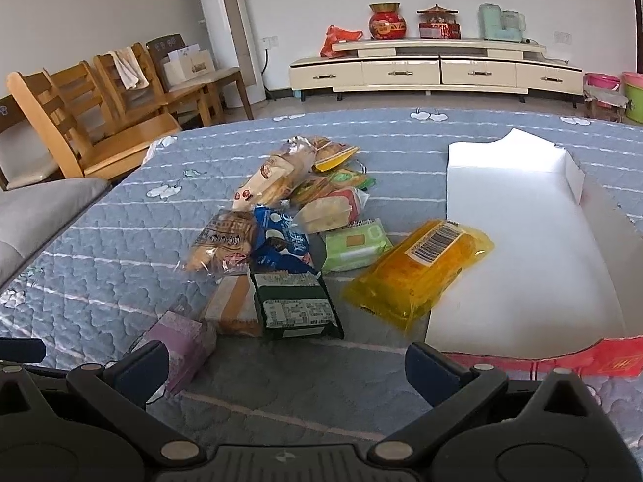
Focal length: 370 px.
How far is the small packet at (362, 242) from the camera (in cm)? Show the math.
Actual size ~ 5.0 cm
Endpoints: (326, 258), (385, 233)
Apparent size = sqrt((385 - 326)**2 + (258 - 233)**2) = 64 px
Depth = focal length * actual size / apparent size = 370 * 5.0 / 64 = 28.9 cm
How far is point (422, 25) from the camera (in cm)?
203.5
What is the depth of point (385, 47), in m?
2.180
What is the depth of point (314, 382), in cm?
20.4
